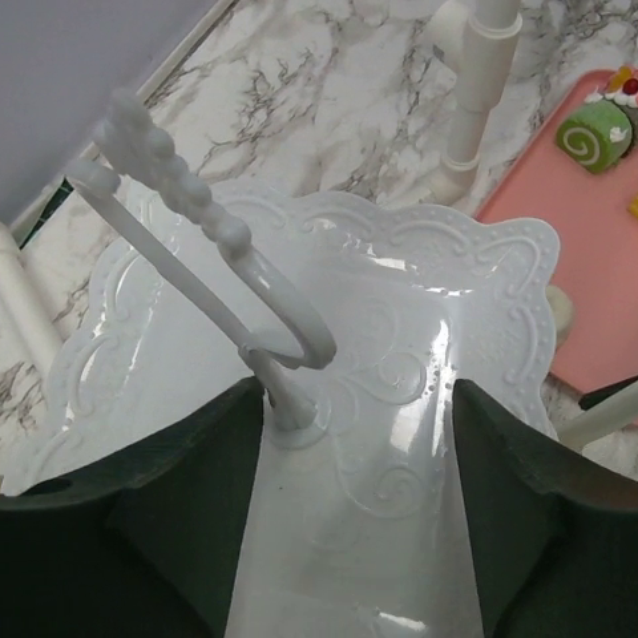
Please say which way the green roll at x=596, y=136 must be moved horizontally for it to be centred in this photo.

left

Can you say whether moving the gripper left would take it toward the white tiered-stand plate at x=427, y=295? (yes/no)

no

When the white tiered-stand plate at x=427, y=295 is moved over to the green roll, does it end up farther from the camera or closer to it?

farther

